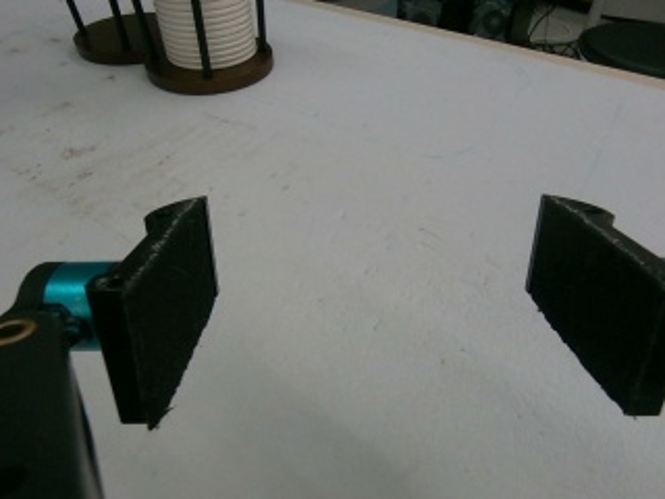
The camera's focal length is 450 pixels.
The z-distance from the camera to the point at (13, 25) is forty-seven centimetres.
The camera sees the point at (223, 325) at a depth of twenty centimetres.
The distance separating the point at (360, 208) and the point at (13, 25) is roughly forty-six centimetres.
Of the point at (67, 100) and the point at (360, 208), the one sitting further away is the point at (67, 100).
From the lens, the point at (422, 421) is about seventeen centimetres away.
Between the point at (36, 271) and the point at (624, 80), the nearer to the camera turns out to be the point at (36, 271).
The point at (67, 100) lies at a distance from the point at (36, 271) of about thirty-three centimetres.
